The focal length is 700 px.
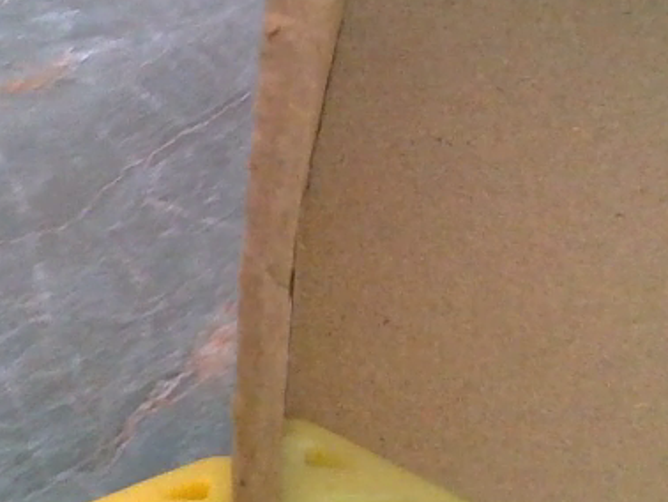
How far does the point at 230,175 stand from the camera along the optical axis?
0.183 m

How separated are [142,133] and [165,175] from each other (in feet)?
0.054

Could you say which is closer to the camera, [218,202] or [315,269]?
[315,269]

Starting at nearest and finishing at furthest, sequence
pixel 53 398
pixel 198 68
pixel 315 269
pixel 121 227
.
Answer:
pixel 315 269
pixel 53 398
pixel 121 227
pixel 198 68

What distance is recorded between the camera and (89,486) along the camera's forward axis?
13.0 centimetres

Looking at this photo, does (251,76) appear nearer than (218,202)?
No

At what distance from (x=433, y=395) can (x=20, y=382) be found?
3.34 inches

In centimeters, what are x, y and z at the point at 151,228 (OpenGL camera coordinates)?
(-4.5, 0.5, -16.7)

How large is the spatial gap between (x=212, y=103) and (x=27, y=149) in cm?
5.4

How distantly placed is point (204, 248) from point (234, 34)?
8.5 cm

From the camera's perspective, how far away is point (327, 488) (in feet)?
0.254

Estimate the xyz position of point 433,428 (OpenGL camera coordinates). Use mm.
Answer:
(15, -27, -110)

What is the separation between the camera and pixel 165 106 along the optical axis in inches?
7.58

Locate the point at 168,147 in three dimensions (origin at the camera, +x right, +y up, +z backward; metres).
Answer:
(-0.045, 0.028, -0.184)

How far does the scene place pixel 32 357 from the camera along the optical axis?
0.142 metres

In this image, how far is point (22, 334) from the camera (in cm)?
14.4

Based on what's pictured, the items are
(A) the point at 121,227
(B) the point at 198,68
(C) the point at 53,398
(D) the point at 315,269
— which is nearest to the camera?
(D) the point at 315,269

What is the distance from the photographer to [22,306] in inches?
5.83

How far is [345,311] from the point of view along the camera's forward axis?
0.108 m

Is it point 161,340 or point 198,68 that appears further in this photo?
point 198,68

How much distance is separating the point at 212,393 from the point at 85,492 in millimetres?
32

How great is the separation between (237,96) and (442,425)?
0.407 ft

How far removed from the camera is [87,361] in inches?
5.68
